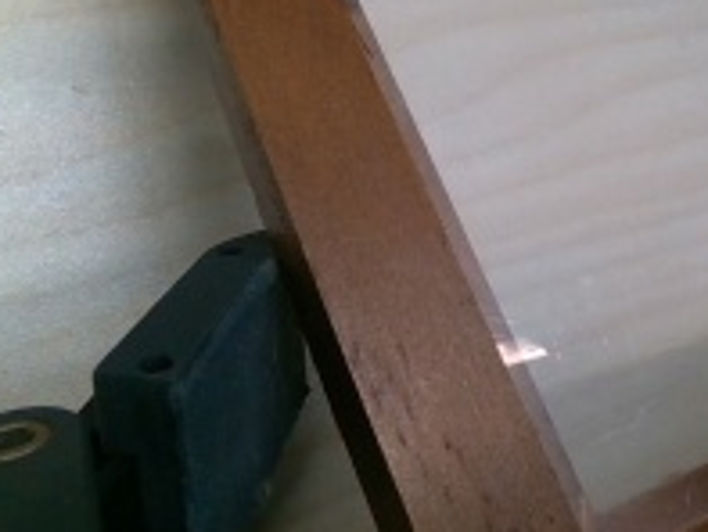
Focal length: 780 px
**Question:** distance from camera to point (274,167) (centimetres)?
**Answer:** 9 cm.

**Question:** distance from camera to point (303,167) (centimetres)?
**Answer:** 9 cm.

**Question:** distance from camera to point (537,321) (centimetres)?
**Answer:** 14 cm.

